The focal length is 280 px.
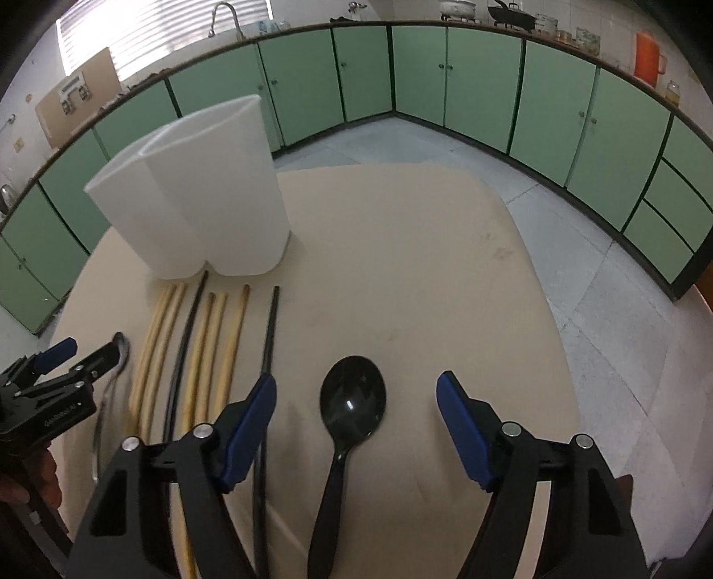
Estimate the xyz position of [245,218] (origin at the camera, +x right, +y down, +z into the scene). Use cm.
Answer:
(-7.0, -5.4, 15.9)

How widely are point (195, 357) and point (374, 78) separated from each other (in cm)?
196.1

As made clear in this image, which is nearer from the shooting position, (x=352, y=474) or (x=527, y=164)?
(x=352, y=474)

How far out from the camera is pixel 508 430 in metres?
0.07

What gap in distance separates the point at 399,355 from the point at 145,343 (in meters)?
0.20

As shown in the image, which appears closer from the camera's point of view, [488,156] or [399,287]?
[399,287]

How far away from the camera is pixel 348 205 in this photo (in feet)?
0.80

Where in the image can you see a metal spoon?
(107,401)

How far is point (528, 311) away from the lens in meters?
0.16

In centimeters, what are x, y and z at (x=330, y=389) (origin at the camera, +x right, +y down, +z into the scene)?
(-1.3, 4.4, 13.7)

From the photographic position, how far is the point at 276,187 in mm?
184

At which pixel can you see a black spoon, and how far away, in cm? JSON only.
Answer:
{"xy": [350, 414], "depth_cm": 12.9}

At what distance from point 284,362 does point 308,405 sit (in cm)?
3.2

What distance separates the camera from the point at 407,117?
63.46 inches

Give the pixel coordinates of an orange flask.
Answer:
(646, 58)

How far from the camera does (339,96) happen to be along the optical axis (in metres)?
1.36

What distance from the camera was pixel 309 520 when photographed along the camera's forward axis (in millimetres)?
109

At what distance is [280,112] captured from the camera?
4.022 feet

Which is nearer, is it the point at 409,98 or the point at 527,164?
the point at 527,164

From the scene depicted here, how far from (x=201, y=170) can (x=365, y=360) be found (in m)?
0.14

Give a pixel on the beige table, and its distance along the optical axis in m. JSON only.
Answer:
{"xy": [424, 250], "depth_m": 0.204}

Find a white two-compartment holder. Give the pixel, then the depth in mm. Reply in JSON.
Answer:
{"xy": [196, 196], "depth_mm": 131}
